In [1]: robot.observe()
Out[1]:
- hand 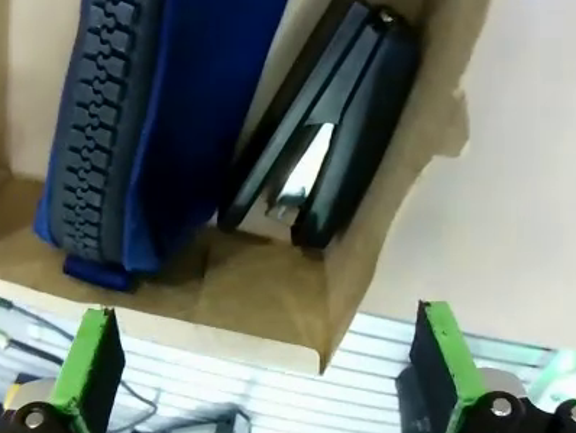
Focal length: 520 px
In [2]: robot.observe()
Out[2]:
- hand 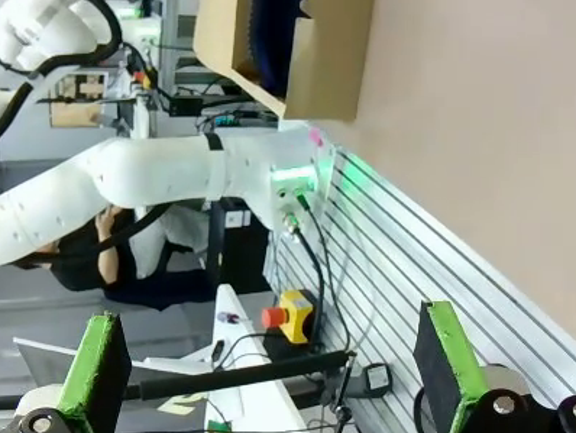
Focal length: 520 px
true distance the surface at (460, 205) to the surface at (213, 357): 90.9 cm
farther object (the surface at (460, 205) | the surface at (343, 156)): the surface at (343, 156)
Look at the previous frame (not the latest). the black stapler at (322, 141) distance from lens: 20.5 cm
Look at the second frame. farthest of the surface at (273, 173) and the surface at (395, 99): the surface at (273, 173)
